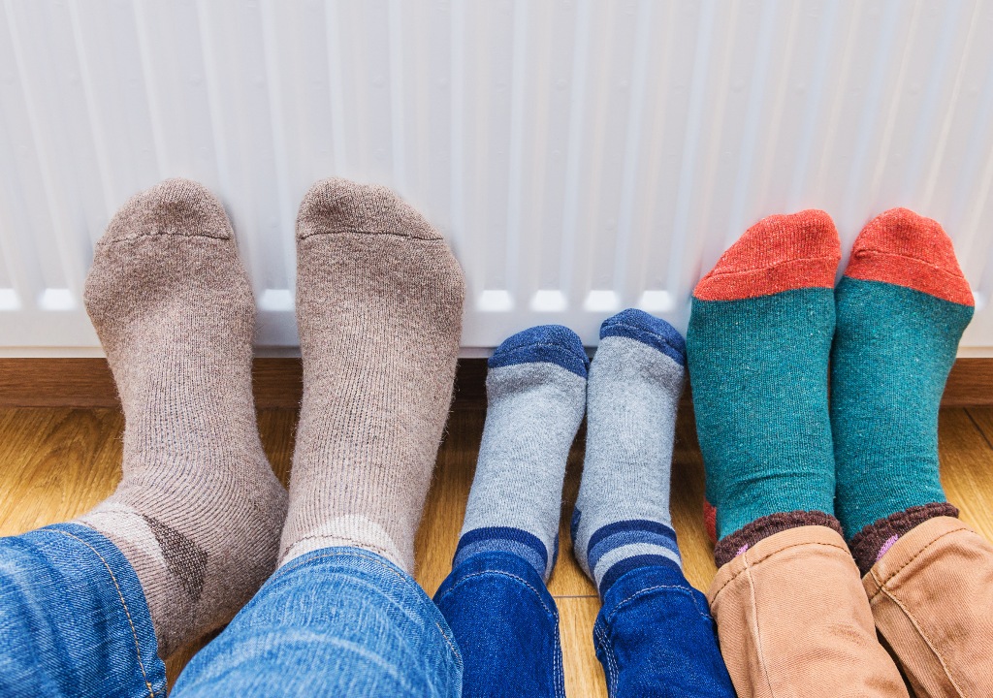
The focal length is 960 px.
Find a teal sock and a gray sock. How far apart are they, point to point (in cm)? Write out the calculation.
Teal sock: pixel (894, 378), depth ≈ 53.6 cm
Gray sock: pixel (629, 449), depth ≈ 55.5 cm
Gap across the image ≈ 15.0 cm
Depth gap = 55.5 - 53.6 = 1.9 cm
Total distance = √(gap across the image² + depth gap²) = √(15.0² + 1.9²) = 15.1 cm
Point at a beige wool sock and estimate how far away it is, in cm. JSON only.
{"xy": [183, 410], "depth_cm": 50.6}
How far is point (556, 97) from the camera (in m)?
0.473
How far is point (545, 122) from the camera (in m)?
0.478
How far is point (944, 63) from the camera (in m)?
0.467
